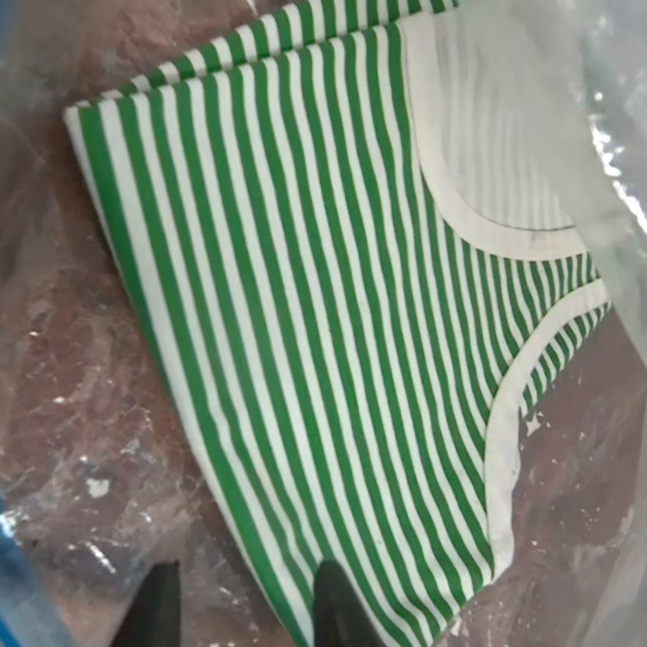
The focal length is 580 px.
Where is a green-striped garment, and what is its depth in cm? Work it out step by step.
Position in the image: (365, 307)
Opposite edges: (236, 31), (495, 574)
Span in the image = sqrt((495 - 236)^2 + (574 - 31)^2) = 602 px
True span: about 21.1 cm
Depth = focal length * true span / span in the image = 580 * 21.1 / 602 = 20.3 cm
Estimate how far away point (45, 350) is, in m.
0.142
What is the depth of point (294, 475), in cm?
18.2
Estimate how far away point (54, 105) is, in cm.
14.2
